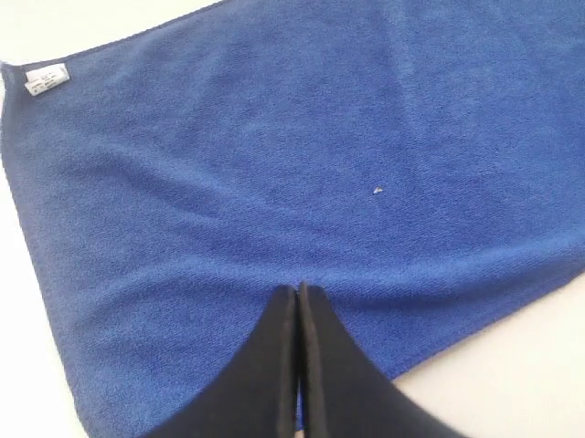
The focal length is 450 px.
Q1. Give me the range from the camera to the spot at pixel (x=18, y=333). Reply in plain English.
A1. Relative to the camera, the spot at pixel (x=18, y=333) sits at a depth of 248 millimeters.

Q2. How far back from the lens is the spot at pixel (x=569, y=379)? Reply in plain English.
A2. The spot at pixel (x=569, y=379) appears at a camera distance of 225 millimeters.

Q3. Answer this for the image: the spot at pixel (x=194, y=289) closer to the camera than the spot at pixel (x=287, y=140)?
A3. yes

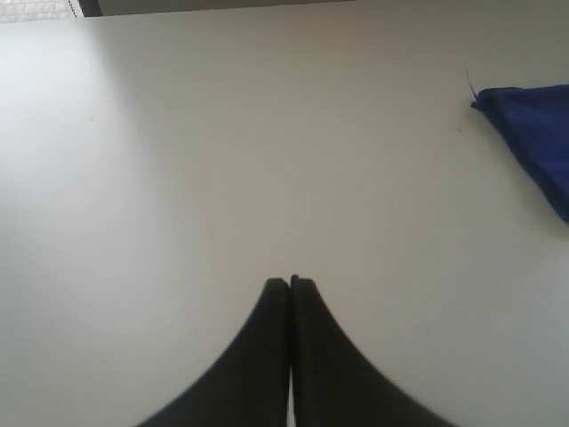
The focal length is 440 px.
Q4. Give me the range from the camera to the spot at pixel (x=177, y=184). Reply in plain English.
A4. Relative to the camera, the spot at pixel (x=177, y=184) sits at a depth of 363 millimeters.

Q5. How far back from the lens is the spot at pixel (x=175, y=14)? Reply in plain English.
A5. The spot at pixel (x=175, y=14) appears at a camera distance of 682 millimeters.

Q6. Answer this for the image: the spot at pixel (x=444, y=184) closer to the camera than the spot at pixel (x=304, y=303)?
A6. no

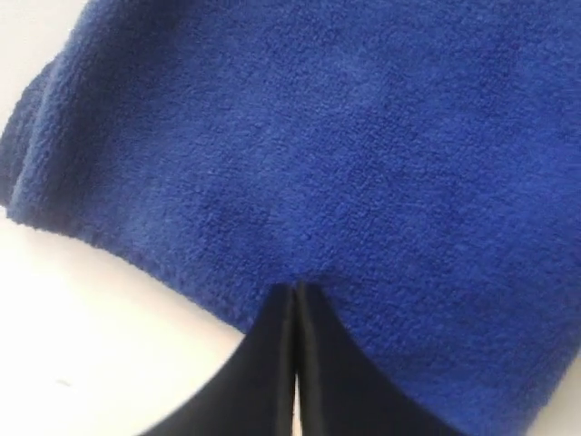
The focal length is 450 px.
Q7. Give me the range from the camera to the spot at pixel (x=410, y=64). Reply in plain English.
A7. Relative to the camera, the spot at pixel (x=410, y=64) sits at a depth of 131 millimeters.

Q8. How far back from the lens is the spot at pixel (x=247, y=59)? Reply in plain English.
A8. The spot at pixel (x=247, y=59) appears at a camera distance of 140 millimeters.

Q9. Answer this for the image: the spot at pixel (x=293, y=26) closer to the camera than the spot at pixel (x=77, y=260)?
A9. yes

